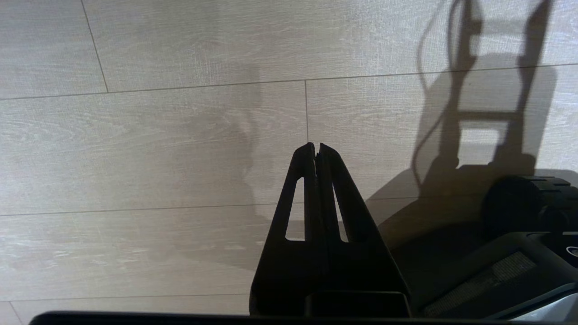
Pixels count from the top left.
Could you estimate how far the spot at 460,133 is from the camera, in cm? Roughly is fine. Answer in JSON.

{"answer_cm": 44}

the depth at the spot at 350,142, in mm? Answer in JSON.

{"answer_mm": 446}

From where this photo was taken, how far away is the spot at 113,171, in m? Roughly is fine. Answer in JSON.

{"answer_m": 0.48}

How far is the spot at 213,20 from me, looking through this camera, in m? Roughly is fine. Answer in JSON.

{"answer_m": 0.39}

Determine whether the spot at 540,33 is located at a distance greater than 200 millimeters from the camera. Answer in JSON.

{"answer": true}

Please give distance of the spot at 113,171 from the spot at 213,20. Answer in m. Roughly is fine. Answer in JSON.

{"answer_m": 0.29}

